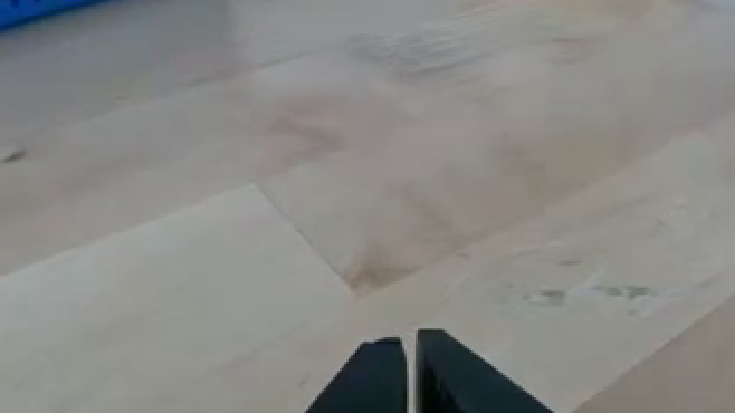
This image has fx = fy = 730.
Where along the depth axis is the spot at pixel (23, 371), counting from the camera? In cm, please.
Estimated at 13.8 cm.
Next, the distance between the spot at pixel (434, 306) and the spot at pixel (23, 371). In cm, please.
It's about 8.7 cm.
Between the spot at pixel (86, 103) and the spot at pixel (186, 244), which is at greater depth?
Probably the spot at pixel (86, 103).
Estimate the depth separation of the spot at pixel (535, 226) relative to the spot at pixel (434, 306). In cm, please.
Roughly 2.5 cm farther from the camera.
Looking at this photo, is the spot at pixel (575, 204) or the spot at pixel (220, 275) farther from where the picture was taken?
The spot at pixel (575, 204), it's more distant.
